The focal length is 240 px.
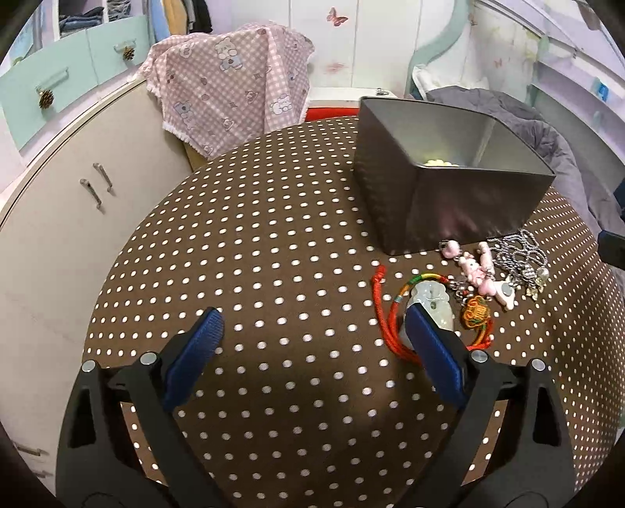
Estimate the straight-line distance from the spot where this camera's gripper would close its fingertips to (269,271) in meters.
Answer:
0.032

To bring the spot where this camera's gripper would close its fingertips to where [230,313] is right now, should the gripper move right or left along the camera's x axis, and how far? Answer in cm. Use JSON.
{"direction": "left", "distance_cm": 4.5}

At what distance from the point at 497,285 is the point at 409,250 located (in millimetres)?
68

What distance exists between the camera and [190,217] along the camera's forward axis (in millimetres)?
166

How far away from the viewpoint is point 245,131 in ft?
2.640

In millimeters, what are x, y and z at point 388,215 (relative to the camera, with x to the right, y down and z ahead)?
(43, -15, 133)

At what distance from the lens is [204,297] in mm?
128

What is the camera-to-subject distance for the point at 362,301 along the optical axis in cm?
12.7

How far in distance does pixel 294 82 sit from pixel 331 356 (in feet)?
3.833

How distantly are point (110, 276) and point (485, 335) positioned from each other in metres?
0.256

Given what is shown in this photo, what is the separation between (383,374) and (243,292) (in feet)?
0.285

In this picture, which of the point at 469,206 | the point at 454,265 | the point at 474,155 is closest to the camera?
the point at 469,206

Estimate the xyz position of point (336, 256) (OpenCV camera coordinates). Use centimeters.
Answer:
(1.4, 0.9, 14.6)

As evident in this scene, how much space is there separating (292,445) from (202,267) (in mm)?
114

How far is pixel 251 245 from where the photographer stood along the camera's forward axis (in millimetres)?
151

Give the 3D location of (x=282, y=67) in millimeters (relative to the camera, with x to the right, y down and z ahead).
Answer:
(-101, -568, 632)

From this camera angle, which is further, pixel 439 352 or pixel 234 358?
pixel 234 358

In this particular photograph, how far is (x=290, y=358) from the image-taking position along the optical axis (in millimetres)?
108

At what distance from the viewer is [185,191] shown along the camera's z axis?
18.6 centimetres

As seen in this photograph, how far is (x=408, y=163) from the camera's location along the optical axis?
0.099m

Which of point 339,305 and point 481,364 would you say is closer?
point 481,364

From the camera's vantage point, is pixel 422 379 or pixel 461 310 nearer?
pixel 422 379

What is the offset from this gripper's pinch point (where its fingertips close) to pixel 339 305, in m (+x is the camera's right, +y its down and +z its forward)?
(0.014, -0.001, -0.005)

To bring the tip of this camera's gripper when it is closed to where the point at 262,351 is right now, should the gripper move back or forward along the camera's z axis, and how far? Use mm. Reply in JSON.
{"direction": "back", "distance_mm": 21}

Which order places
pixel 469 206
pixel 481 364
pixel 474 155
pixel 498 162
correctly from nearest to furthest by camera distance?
pixel 481 364, pixel 469 206, pixel 498 162, pixel 474 155

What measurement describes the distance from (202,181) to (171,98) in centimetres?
79.8

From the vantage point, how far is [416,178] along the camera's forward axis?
0.099 m
